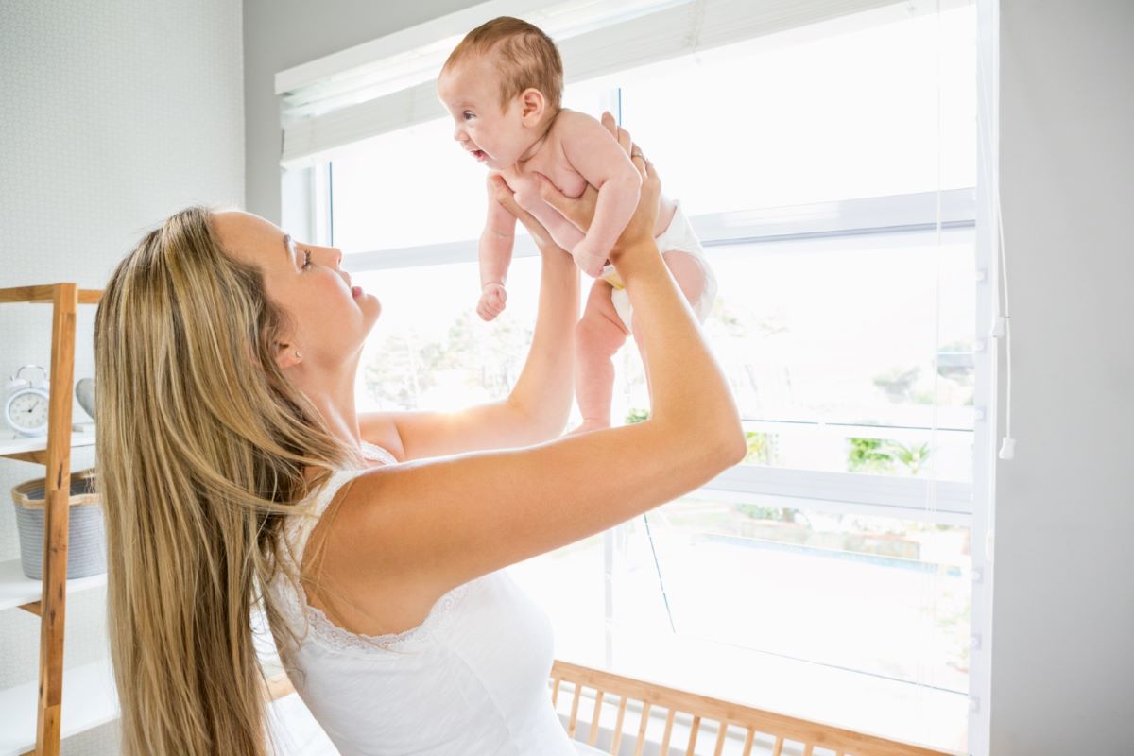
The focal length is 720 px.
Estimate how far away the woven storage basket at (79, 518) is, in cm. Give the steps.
Edges: (73, 472), (86, 577)
Real span ≈ 29.7 cm
Apparent span = √((86 - 73)² + (577 - 472)²) = 106 px
Distance from the camera = focal length · real span / apparent span = 720 · 29.7 / 106 = 201.7 cm
